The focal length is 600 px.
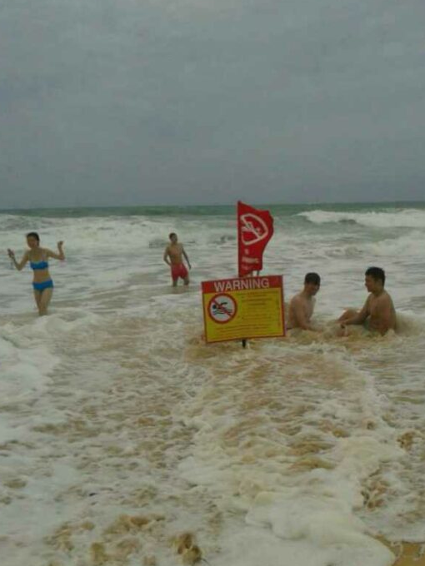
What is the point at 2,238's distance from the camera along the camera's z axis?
96.2ft

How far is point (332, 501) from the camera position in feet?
10.4

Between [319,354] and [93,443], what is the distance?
133 inches

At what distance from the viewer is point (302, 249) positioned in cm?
2226

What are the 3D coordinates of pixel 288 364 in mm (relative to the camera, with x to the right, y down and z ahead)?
(814, 867, 6319)

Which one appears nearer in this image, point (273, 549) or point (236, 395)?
point (273, 549)

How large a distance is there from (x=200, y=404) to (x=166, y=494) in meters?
1.66

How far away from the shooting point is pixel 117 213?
4951cm

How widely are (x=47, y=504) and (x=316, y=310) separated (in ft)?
22.9

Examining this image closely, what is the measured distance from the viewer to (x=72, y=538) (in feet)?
9.56

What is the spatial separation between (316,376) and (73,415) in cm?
237

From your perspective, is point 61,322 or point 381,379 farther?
point 61,322

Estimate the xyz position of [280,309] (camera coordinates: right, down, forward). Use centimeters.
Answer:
(72, 28, 632)

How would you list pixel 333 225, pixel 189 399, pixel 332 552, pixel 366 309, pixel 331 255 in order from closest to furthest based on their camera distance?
1. pixel 332 552
2. pixel 189 399
3. pixel 366 309
4. pixel 331 255
5. pixel 333 225

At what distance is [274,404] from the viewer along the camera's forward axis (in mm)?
4917

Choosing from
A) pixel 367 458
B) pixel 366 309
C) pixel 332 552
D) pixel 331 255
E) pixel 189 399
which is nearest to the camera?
pixel 332 552

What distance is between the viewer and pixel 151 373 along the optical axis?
20.0 ft

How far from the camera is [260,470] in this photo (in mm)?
3613

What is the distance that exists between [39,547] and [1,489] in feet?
2.47

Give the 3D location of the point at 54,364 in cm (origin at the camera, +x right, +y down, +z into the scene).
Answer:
(-171, 89, 645)

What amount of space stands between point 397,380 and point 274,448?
2114 mm

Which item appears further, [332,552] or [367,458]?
[367,458]

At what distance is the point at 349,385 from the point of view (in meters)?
5.44
